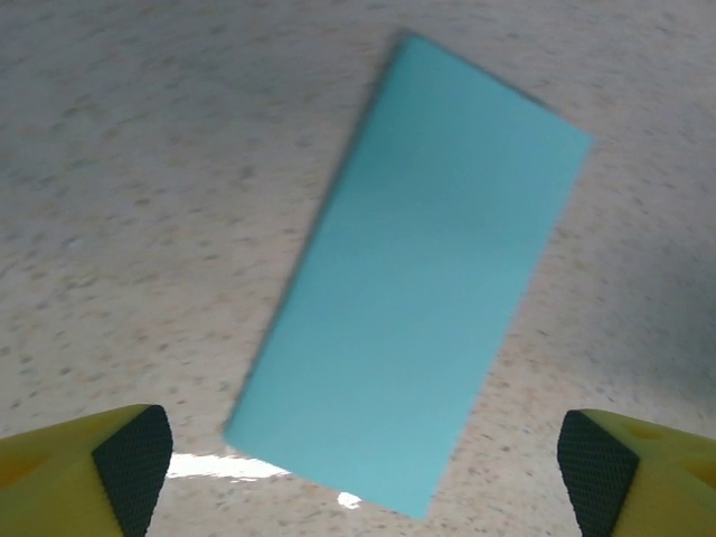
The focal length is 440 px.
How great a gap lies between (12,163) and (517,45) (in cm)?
22.2

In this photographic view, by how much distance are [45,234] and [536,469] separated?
265 millimetres

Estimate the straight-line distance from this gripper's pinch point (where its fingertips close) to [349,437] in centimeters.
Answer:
10.9

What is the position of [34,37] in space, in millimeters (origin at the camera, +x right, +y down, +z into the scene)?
(-112, -79, 149)

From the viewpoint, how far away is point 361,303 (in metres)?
0.192

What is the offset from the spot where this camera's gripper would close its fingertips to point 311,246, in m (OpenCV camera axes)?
(-0.021, -0.043, 0.093)

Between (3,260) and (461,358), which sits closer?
(3,260)

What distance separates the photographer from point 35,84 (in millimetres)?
150

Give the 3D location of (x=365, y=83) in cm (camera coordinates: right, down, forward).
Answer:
(0.3, -8.1, 19.0)

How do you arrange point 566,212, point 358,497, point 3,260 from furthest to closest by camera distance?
point 566,212
point 358,497
point 3,260

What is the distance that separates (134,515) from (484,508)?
20.9 cm

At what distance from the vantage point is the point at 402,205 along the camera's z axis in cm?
19.4

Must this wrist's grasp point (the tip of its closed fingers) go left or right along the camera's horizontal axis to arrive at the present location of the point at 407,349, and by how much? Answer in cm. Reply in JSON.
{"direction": "right", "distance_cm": 2.1}

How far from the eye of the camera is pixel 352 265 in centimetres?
19.0

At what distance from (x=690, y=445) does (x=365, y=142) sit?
153mm

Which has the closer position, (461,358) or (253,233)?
(253,233)

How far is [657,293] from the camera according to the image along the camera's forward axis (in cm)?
26.6

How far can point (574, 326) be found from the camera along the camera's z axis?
0.804 ft

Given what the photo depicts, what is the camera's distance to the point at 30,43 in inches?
5.86

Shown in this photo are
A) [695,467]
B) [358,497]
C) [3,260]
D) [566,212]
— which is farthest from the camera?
[566,212]

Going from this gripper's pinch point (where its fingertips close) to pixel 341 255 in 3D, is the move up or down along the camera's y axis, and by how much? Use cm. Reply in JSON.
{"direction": "up", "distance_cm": 4.0}

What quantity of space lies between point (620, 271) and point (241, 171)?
21.9cm

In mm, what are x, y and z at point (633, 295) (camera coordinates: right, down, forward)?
(166, 17, 259)

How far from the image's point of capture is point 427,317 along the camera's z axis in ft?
0.652

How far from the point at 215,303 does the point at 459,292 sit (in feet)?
0.354

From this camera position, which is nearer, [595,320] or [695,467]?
[695,467]

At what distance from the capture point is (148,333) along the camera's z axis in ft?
0.558
